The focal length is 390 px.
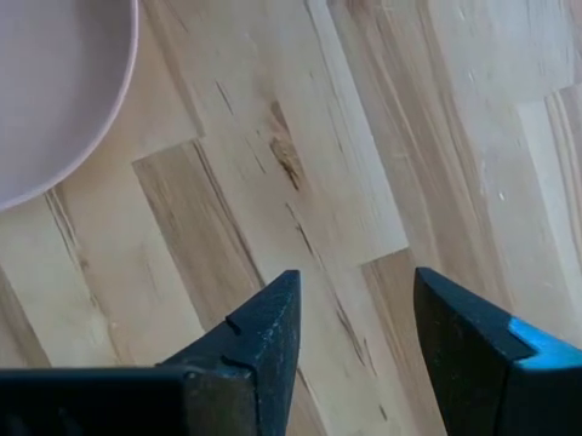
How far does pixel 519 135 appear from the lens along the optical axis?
22.5 centimetres

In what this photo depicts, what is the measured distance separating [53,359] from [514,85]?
31.4 cm

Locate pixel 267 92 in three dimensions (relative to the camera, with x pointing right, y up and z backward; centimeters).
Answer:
(-1.3, 7.0, -22.1)

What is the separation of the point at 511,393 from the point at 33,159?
0.811 ft

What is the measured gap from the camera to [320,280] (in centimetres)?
23.4

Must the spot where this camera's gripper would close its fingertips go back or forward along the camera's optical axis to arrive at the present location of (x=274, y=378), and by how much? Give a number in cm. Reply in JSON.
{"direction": "back", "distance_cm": 3.7}

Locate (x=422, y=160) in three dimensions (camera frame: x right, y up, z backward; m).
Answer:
(0.078, 0.034, -0.226)

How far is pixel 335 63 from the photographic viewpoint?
22.0cm

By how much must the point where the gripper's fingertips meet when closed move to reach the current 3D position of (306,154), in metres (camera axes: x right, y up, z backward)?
(-0.010, 0.055, -0.117)

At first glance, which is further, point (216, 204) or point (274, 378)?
point (216, 204)

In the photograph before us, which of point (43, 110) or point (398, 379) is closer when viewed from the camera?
point (43, 110)

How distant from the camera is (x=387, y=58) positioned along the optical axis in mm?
219

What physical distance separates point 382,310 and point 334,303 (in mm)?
30

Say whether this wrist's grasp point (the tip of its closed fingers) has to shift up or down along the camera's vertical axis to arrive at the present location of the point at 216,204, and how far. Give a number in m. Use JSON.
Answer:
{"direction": "up", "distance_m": 0.027}

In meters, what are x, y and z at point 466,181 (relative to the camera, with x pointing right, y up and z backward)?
(0.105, 0.022, -0.228)

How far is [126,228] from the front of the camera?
0.23m

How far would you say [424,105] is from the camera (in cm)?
22.3

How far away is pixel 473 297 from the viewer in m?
0.08

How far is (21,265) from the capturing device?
9.07 inches

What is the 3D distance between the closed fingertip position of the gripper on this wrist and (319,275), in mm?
127

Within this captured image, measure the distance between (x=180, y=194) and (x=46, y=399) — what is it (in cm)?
19.7

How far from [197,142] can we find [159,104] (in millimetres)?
28

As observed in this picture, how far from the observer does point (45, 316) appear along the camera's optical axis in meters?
0.23

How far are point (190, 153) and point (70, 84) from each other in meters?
0.07

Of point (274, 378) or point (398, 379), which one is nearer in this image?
point (274, 378)
